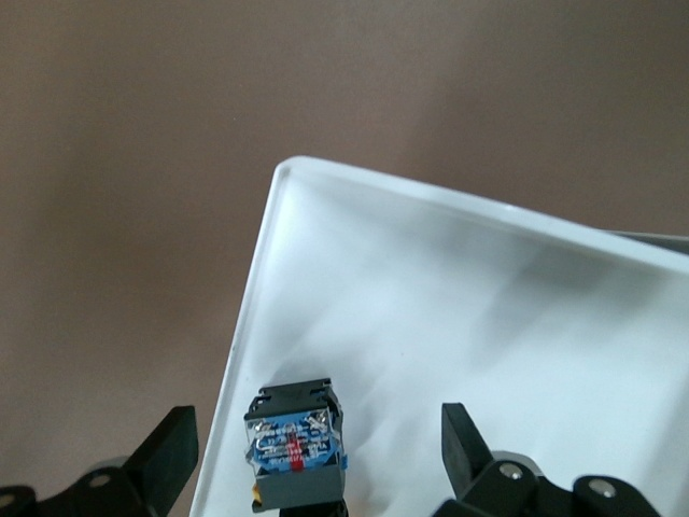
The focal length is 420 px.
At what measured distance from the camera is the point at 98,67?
36.2 cm

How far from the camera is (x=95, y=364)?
1.329 ft

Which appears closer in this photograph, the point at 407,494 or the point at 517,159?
the point at 407,494

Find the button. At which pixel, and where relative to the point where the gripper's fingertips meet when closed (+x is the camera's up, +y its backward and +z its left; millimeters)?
(293, 444), offset (-15, -5, 11)

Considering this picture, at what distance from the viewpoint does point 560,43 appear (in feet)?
1.18

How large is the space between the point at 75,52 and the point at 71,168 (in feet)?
0.33

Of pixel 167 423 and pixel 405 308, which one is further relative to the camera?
pixel 405 308

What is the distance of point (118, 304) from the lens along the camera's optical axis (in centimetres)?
39.6

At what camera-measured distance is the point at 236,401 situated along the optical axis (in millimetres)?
199

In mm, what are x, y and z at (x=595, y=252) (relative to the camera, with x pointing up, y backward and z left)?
(3, -181, -109)

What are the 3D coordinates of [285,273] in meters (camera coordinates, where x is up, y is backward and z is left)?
(-0.006, -0.186, 0.027)

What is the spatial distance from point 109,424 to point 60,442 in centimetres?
5.4

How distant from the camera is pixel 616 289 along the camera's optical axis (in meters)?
0.18

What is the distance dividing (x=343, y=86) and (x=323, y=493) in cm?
31.6

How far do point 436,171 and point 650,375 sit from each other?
0.24 metres

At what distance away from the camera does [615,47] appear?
1.181 ft

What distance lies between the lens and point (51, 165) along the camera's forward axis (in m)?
0.38

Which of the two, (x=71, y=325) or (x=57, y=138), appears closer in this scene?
(x=57, y=138)
